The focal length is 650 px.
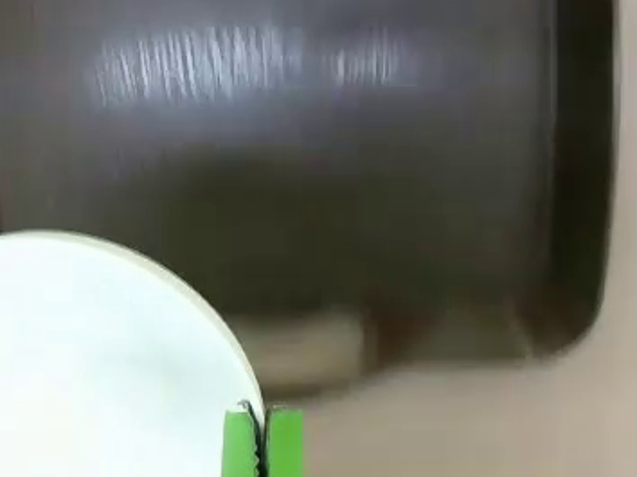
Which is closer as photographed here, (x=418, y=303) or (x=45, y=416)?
(x=45, y=416)

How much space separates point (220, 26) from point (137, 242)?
0.102 metres

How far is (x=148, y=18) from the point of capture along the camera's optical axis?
25.5cm

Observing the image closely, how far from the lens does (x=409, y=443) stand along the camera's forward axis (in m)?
0.313

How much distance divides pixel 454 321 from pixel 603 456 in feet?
0.411

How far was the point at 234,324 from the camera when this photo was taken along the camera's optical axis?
293 millimetres

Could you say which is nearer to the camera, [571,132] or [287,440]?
[287,440]

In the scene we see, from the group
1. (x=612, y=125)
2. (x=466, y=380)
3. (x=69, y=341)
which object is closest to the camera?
(x=69, y=341)

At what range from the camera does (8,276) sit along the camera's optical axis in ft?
0.478

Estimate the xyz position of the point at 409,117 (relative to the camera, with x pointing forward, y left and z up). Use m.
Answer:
(0.267, -0.038, 0.050)

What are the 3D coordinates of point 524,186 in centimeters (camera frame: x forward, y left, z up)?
(27.4, -9.0, 2.3)

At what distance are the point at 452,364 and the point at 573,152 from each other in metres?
0.104

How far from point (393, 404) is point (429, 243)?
8.1 cm

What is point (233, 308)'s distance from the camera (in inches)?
11.52

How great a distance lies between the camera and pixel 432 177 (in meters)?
0.274

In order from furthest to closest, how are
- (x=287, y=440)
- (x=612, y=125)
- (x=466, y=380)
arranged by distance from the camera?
(x=466, y=380)
(x=612, y=125)
(x=287, y=440)

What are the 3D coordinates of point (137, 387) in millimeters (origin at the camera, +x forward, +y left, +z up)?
(162, 47, -39)

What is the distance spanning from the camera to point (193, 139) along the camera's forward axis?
27.0cm

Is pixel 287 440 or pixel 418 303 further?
pixel 418 303

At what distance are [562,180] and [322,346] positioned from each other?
0.418 ft

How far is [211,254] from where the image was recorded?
0.936ft

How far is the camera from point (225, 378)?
155 mm

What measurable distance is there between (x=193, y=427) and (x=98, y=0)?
0.184 m
